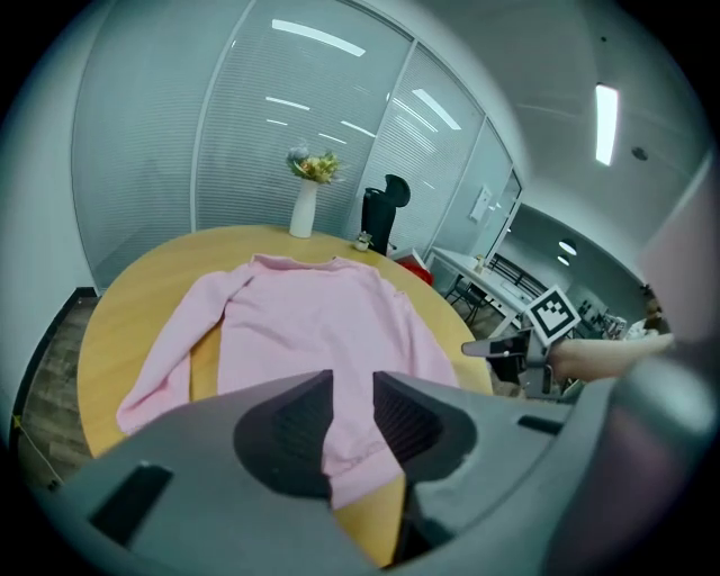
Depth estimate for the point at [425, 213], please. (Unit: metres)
Approximately 1.579 metres.
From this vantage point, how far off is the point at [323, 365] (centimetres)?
That's 24.4 centimetres.
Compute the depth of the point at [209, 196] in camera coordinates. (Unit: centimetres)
The camera is 76.9 centimetres from the point at [209, 196].
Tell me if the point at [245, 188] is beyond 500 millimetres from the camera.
yes
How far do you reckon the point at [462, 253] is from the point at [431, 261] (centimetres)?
It comes to 116.0 centimetres.
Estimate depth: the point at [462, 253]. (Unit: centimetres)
Maybe 235.4 centimetres.
